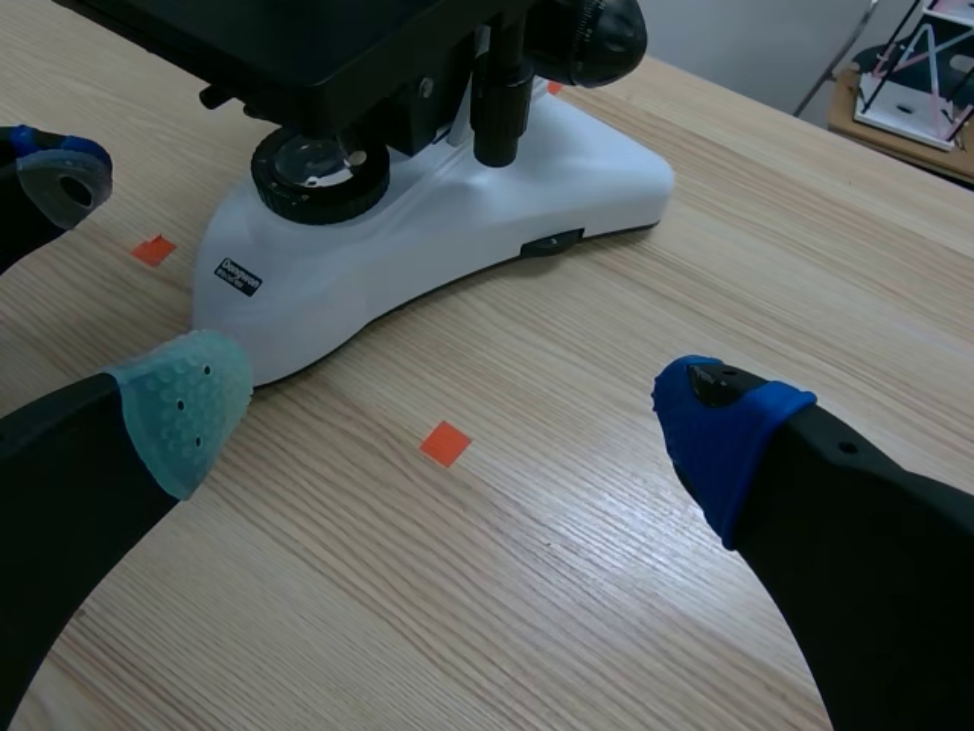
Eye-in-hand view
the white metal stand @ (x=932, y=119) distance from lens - 98 centimeters
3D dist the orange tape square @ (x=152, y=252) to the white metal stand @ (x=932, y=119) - 117 centimeters
